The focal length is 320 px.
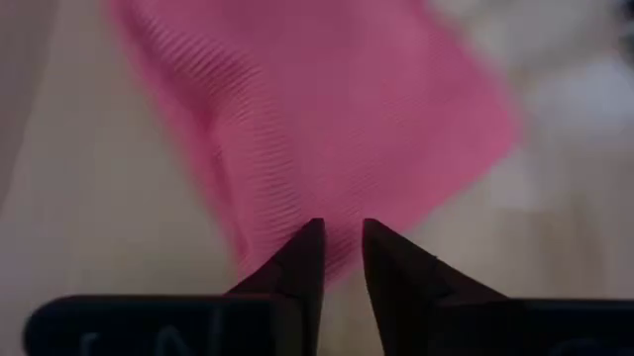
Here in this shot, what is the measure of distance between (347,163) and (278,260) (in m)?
0.078

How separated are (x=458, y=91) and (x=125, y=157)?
0.170m

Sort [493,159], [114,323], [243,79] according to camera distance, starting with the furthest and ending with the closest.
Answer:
[493,159] → [243,79] → [114,323]

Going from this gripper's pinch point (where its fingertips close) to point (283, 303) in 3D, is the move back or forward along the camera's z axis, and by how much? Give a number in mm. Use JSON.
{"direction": "back", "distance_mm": 72}

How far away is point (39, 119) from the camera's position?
9.7 centimetres

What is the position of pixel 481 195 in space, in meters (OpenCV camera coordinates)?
(0.090, 0.008, 0.177)

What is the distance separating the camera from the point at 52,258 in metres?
0.090

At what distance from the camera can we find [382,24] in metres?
0.175

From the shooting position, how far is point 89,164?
0.327 feet

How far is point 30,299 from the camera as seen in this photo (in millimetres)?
85

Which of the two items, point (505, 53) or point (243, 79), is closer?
point (243, 79)

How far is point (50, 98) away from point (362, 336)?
0.444 ft

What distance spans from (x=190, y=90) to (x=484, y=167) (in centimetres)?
15.6

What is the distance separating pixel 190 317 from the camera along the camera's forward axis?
34 millimetres

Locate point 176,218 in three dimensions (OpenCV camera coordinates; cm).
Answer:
(-4.8, 1.2, 10.7)

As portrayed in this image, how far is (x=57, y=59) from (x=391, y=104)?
0.136 metres

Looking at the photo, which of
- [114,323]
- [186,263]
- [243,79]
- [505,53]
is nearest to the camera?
[114,323]

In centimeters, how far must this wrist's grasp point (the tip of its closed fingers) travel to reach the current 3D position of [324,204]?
2.6

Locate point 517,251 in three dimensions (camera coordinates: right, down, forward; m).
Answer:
(0.110, 0.039, 0.178)

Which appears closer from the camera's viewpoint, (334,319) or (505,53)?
(334,319)

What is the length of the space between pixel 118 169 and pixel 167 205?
0.75 inches

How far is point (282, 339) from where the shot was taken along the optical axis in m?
0.037

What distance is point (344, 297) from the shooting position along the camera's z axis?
4.91 inches

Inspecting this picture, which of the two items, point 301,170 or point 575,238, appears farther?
point 575,238

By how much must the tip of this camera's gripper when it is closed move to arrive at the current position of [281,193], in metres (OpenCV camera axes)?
(-0.025, -0.014, 0.016)

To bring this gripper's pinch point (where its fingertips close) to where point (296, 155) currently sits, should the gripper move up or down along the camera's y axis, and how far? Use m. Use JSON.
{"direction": "up", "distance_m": 0.030}

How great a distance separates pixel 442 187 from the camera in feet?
0.524
